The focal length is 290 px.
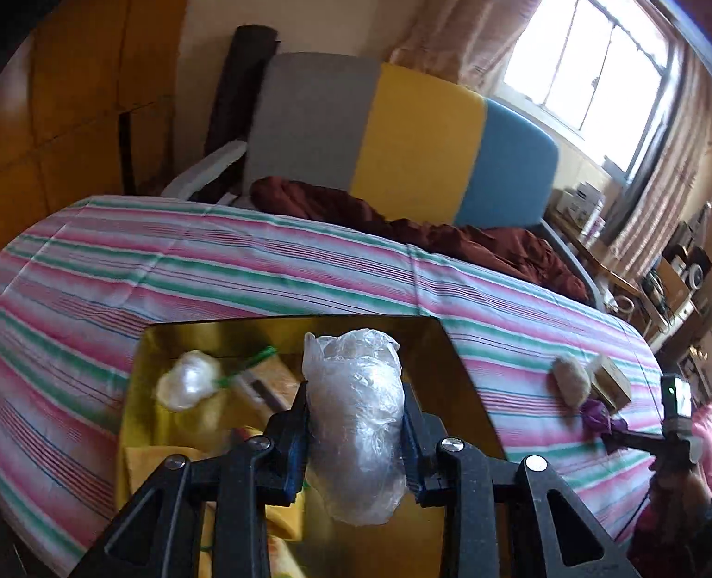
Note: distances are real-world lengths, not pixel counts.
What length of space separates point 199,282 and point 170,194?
1.136 ft

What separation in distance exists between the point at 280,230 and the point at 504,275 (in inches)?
16.12

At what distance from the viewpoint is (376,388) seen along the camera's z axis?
0.092 m

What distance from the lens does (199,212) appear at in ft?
1.369

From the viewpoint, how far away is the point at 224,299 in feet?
0.970

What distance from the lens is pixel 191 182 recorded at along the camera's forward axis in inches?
21.49

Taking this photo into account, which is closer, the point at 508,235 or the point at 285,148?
the point at 508,235

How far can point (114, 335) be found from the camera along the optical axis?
224mm

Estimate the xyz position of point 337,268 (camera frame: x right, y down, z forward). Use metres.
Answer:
(-0.024, -0.027, 0.377)

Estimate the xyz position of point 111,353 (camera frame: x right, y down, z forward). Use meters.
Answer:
(-0.255, 0.059, 0.209)

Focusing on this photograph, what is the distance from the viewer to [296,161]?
860mm

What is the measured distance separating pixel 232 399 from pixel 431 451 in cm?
19.9

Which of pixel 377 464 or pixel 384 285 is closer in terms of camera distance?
pixel 377 464

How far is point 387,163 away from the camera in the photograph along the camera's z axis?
86.1 cm

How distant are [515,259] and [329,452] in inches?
26.18

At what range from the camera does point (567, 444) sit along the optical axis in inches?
9.48

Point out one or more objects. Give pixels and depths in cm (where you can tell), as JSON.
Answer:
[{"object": "maroon blanket", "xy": [425, 227], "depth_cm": 49.5}, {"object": "clear bag", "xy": [356, 417]}, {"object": "gold-lined box", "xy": [467, 384], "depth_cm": 22.1}, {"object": "white wad", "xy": [187, 384], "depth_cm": 17.5}]

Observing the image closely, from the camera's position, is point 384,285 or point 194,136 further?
point 194,136
